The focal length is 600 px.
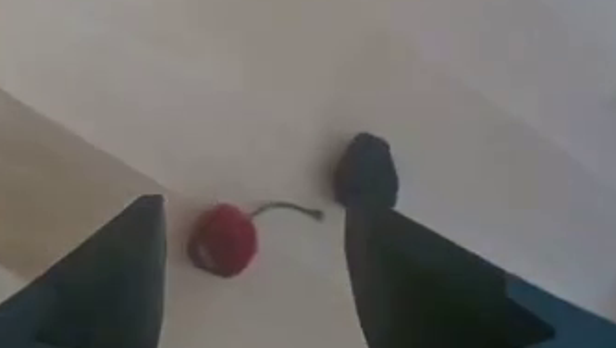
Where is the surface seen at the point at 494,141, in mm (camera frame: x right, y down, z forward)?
(70, -13, 244)

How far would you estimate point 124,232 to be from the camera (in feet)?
0.283

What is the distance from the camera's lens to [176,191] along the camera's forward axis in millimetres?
198

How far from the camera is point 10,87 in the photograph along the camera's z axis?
0.177m

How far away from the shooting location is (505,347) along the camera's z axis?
0.070m

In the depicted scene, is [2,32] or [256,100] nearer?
[2,32]

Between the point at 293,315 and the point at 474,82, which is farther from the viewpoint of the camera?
the point at 474,82

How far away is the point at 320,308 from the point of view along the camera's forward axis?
219mm

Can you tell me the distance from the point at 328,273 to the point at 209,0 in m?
0.103

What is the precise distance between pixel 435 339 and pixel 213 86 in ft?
0.443

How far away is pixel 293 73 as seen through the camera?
21.2 cm

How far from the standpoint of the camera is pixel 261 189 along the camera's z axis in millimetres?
209

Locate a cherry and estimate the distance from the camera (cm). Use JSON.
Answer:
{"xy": [226, 241], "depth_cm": 19.9}

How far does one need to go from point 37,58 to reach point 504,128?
0.570 feet

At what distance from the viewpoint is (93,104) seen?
18.7cm

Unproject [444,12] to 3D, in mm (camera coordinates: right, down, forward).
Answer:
(51, -61, 234)

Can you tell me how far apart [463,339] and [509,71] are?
187mm

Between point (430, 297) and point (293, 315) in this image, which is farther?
point (293, 315)
